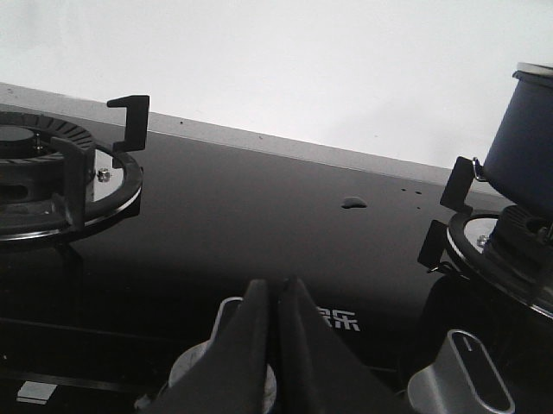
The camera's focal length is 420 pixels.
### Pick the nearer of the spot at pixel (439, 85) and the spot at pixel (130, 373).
The spot at pixel (130, 373).

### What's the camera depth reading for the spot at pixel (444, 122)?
Roughly 568 mm.

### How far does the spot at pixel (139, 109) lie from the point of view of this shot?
Roughly 359 mm.

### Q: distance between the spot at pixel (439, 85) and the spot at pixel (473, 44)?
Roughly 60 mm.

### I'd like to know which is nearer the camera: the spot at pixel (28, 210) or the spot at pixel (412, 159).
The spot at pixel (28, 210).

